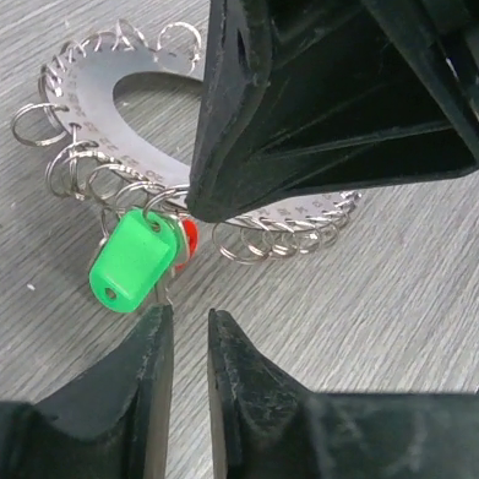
Prompt: Would you mind estimating how wide the light green plastic-headed key is? No need to be exact.
Response: About 2 cm across.

